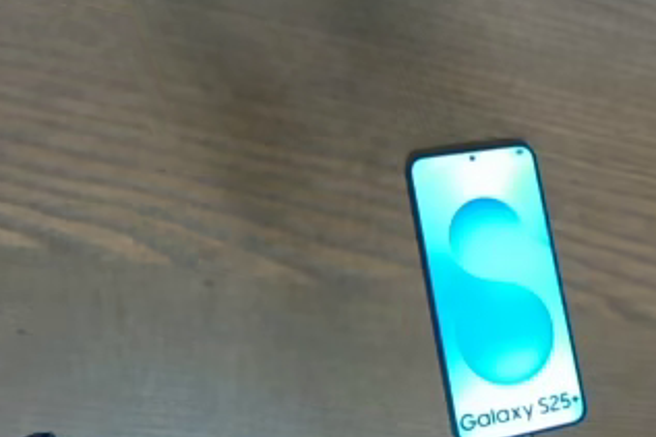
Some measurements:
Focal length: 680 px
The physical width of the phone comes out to 7 centimetres.
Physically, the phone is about 16 centimetres in length.
